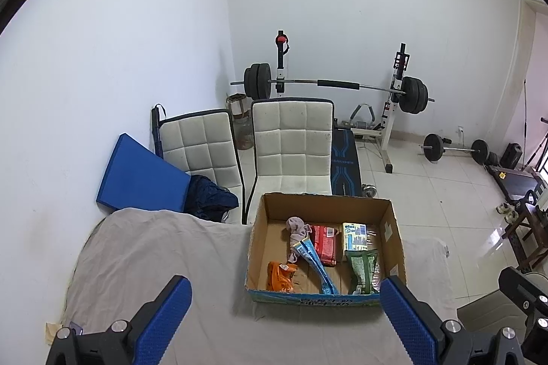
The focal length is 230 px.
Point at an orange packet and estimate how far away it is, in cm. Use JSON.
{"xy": [279, 275], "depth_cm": 48.9}
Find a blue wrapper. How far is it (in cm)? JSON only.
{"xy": [316, 263], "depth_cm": 50.4}
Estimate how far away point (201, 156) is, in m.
1.040
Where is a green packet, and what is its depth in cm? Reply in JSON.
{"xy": [364, 268], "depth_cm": 47.0}
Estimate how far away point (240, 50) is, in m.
1.642
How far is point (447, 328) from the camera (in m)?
0.063
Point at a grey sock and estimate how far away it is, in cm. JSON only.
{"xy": [297, 228], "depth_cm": 55.7}
